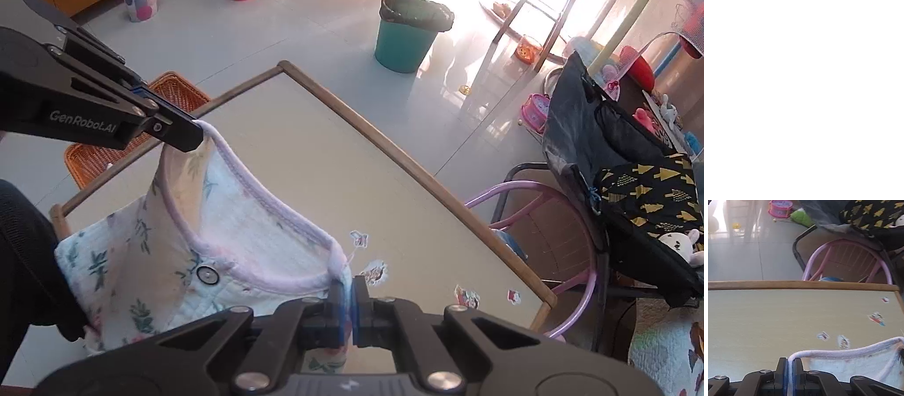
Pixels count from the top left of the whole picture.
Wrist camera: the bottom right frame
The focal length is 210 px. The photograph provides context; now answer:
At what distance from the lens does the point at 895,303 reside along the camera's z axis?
469mm

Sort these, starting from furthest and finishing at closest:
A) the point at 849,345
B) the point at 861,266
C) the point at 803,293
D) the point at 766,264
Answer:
the point at 766,264 > the point at 861,266 > the point at 803,293 > the point at 849,345

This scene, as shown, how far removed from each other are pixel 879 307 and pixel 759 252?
858 mm

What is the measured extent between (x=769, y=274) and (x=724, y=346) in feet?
2.51

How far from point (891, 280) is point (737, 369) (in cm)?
68.8

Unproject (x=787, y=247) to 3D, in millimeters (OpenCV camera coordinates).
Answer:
(-110, -305, 1213)

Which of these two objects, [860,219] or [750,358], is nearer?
[750,358]

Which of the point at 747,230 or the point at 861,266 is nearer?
the point at 861,266

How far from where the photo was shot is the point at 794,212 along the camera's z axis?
4.448 ft

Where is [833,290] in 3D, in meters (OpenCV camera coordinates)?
(0.059, -0.017, 0.442)

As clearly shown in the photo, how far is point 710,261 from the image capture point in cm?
101.2

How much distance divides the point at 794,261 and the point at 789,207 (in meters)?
0.48

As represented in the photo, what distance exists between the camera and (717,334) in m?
0.32

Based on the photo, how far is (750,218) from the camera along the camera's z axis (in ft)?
4.41

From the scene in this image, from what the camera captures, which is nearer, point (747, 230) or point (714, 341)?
point (714, 341)

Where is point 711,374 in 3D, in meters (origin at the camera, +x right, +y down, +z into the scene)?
(-0.143, 0.115, 0.275)

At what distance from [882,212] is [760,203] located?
100.1 cm

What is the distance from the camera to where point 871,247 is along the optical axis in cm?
72.9

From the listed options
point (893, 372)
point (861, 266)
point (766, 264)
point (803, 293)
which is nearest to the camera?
point (893, 372)

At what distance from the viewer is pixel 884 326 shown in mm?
418

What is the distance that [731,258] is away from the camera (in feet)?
3.47

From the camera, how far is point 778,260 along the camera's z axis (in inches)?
44.29

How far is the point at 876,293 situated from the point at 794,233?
973 millimetres
